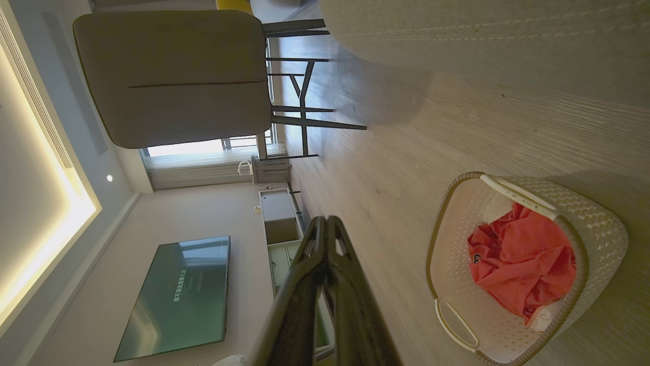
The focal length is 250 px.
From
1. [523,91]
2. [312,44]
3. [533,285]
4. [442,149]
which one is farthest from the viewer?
[312,44]

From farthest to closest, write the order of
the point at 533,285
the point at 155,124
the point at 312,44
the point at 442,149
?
the point at 312,44 → the point at 155,124 → the point at 442,149 → the point at 533,285

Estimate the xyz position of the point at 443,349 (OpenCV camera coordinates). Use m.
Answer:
(0.364, 0.516, 0.753)

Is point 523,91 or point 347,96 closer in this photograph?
point 523,91

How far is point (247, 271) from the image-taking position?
2476 millimetres

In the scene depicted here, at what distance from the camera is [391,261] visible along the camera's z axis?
1.038 metres

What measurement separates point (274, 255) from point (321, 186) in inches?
28.38

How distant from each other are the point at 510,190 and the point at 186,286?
8.478 ft

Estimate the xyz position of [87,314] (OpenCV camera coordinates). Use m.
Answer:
(-2.032, 1.142, 2.050)

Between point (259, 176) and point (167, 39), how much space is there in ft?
9.683

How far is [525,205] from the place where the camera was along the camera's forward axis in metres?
0.301

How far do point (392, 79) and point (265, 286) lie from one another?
6.920ft

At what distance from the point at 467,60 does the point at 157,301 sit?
268.4 cm

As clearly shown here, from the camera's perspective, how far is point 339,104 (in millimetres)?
1449

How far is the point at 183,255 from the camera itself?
8.352 feet

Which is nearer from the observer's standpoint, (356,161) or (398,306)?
(398,306)

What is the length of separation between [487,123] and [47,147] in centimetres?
351.0

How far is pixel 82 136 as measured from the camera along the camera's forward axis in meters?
2.768

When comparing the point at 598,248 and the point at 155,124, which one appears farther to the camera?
the point at 155,124

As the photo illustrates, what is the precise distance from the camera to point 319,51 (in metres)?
1.699

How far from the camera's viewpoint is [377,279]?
1194 millimetres

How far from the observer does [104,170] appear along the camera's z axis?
3.094 m

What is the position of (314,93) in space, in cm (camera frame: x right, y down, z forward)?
(-8.1, -69.6, 198.5)
